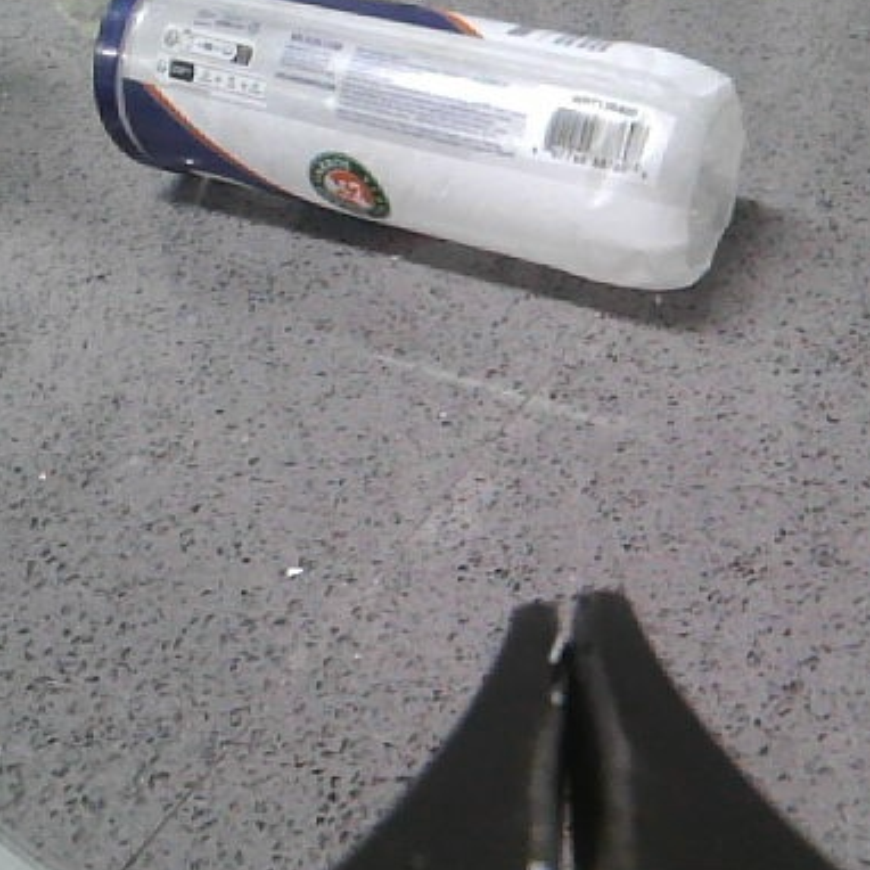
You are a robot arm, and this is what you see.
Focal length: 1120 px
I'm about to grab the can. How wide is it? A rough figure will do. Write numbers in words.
sixty-eight millimetres
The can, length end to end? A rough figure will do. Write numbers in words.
two hundred twenty millimetres
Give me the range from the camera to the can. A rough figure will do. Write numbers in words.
three hundred thirty millimetres
